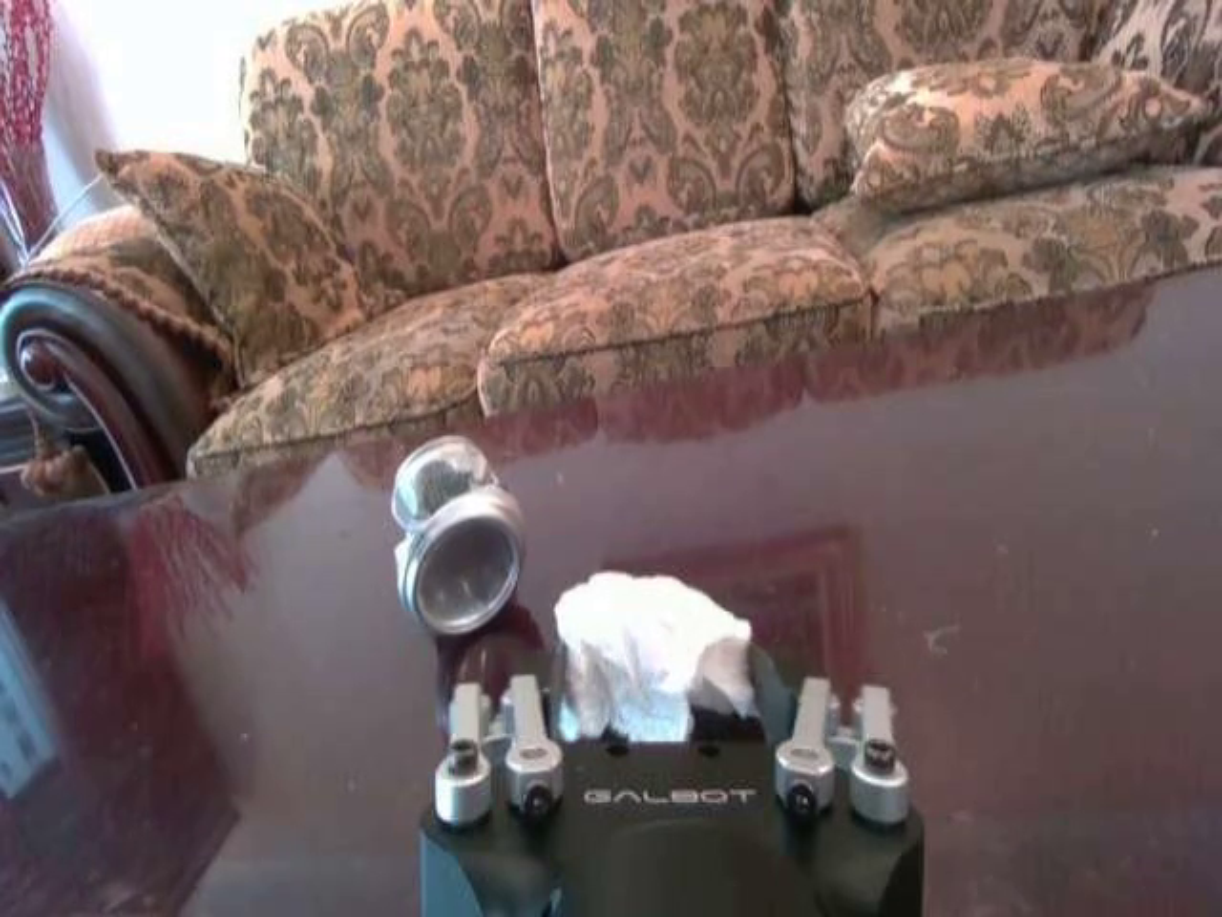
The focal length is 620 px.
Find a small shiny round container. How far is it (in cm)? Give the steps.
Pixel: (461, 520)
Edges: (408, 539), (522, 528)
Size in pixels = sqrt((522 - 408)^2 + (539 - 528)^2) = 115 px
Real size ≈ 5.1 cm
Depth = focal length * real size / size in pixels = 620 * 5.1 / 115 = 27.5 cm
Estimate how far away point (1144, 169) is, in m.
0.85
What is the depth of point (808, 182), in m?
1.32
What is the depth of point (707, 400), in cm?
43.6
